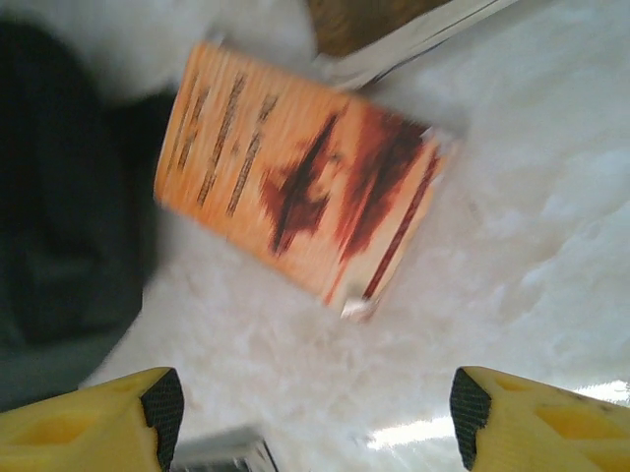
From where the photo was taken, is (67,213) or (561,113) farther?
(67,213)

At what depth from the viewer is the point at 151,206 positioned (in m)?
0.307

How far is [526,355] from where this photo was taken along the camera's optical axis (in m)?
0.197

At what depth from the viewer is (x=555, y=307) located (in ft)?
0.616

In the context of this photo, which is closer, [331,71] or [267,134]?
[331,71]

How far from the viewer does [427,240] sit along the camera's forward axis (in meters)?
0.211

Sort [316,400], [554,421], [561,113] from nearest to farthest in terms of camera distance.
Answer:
1. [554,421]
2. [561,113]
3. [316,400]

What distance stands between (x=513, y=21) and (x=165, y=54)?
22.4 cm

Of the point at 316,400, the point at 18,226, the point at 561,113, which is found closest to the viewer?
the point at 561,113

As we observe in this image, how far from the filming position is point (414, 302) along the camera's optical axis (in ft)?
0.722

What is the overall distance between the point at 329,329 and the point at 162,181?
0.485ft

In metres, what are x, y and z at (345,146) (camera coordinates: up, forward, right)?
(0.049, 0.203, 0.016)

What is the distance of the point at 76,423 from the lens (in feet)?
0.224

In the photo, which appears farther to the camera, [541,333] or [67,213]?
[67,213]

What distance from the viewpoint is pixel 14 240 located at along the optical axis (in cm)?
21.3

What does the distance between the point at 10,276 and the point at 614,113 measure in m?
0.310

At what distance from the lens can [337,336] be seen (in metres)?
0.246

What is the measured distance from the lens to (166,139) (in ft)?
0.836

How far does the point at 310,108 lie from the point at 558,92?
119 millimetres

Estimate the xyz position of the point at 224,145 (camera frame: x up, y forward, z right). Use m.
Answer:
(0.058, 0.237, -0.055)

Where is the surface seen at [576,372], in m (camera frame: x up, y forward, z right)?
(-0.065, 0.188, 0.128)

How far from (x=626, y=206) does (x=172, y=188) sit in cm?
24.8

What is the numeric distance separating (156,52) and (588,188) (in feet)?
0.937
